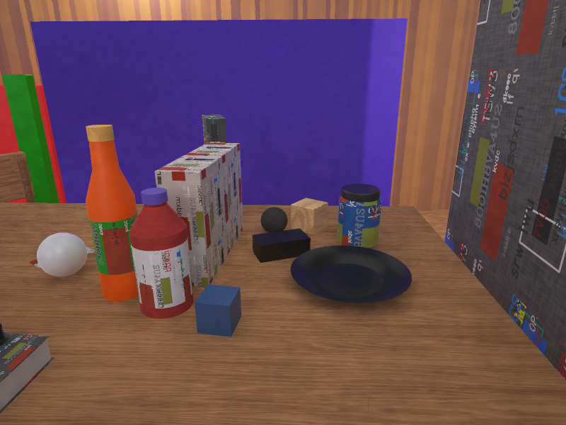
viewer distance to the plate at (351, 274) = 23.1 inches
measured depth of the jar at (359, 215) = 25.6 inches
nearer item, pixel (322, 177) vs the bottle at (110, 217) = the bottle at (110, 217)
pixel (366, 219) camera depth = 25.7 inches
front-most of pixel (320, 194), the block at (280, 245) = the block at (280, 245)
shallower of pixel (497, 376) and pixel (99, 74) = pixel (497, 376)
